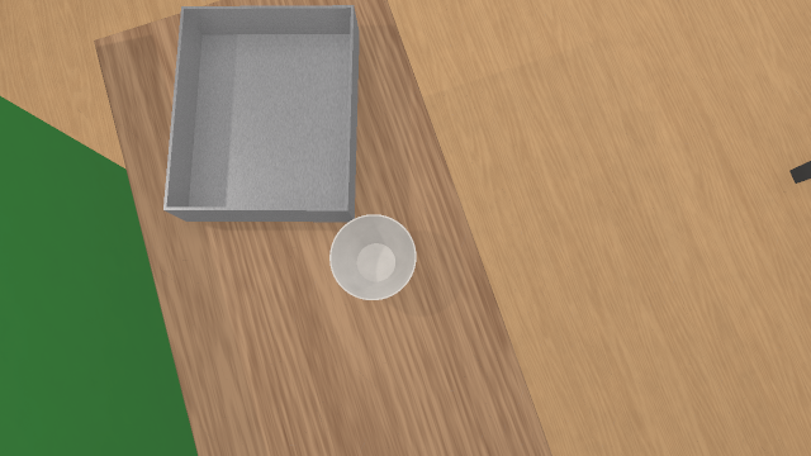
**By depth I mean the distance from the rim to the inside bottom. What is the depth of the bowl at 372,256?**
Roughly 0.066 m.

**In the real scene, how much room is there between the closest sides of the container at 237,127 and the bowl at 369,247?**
Roughly 0.012 m.

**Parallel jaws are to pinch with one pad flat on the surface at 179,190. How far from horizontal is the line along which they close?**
Roughly 0°.

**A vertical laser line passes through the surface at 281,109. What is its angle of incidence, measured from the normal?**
Roughly 0°.

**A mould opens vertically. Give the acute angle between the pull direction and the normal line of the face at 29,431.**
Roughly 90°.

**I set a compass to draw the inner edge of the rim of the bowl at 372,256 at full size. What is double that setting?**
Roughly 0.131 m.

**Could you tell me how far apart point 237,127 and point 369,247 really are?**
Roughly 0.317 m.

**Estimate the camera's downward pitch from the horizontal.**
Roughly 79°.

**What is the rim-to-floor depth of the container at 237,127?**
Roughly 0.085 m.

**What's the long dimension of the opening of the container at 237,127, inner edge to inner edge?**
Roughly 0.340 m.

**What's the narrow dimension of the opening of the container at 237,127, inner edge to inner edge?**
Roughly 0.280 m.

